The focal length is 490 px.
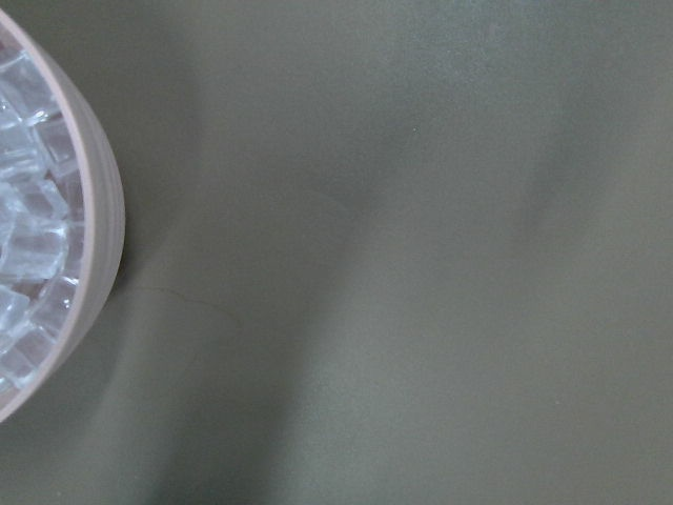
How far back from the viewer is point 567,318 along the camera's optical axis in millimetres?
275

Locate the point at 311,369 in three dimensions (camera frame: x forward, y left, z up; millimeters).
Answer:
(282, 15, -69)

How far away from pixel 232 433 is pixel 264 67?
0.211 metres

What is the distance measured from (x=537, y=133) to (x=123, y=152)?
0.232 meters

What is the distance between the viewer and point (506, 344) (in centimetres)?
27.7

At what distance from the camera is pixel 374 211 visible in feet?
0.897

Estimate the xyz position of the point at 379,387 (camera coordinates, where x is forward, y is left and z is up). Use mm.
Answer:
(281, -24, -79)

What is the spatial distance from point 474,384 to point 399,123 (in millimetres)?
154

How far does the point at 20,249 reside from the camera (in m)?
0.217

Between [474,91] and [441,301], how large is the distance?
0.118 meters

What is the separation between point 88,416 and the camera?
11.34 inches

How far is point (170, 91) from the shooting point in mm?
272

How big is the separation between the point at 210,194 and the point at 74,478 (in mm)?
190

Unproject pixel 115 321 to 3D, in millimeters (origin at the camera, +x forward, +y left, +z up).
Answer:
(283, 130, -41)

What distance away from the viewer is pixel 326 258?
276 millimetres

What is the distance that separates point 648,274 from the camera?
27.1 centimetres

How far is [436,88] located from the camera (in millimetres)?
267

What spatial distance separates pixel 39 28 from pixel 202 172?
0.121 m
